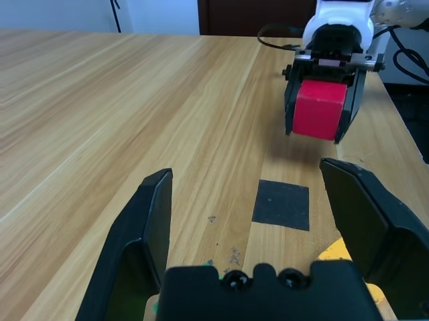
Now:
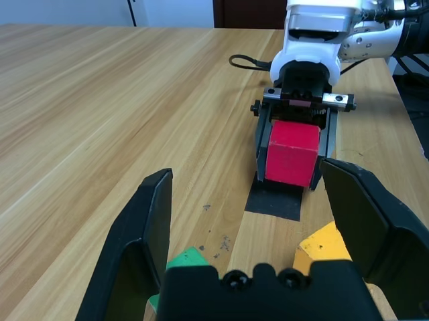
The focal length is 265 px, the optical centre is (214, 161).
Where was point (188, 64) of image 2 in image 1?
[180, 71]
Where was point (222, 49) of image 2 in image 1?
[214, 56]
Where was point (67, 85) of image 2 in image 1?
[54, 92]
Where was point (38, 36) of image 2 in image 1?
[20, 41]
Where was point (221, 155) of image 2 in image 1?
[222, 163]
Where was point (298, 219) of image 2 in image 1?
[308, 229]
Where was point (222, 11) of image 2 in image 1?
[207, 19]
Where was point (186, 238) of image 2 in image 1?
[192, 252]
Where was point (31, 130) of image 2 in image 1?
[17, 139]
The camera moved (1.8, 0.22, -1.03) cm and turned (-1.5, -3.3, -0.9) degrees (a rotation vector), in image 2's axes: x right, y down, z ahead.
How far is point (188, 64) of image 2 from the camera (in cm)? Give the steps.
Match in image 1: (180, 71)
Lens distortion: small
With the camera's turn undone = (180, 71) rotated by (1.5, 3.3, 0.9) degrees = (197, 63)
Disparity in x = 197 - 188 = 9 px, too small to triangulate
Estimated depth ≈ 51.7 cm
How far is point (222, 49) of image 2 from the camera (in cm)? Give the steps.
Match in image 1: (214, 56)
Lens distortion: small
With the camera's turn undone = (214, 56) rotated by (1.5, 3.3, 0.9) degrees = (231, 48)
Disparity in x = 231 - 222 = 9 px, too small to triangulate
Estimated depth ≈ 56.4 cm
